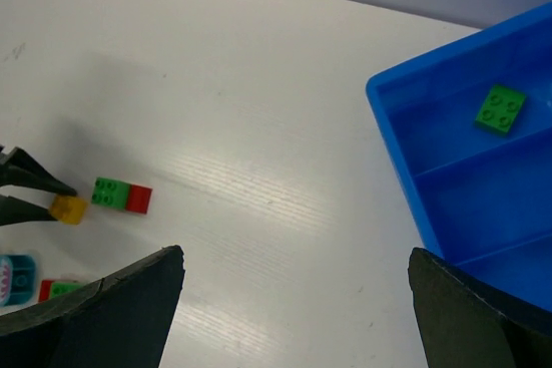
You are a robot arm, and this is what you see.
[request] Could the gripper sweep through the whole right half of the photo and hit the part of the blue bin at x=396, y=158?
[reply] yes
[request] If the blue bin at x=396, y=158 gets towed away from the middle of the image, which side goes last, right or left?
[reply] left
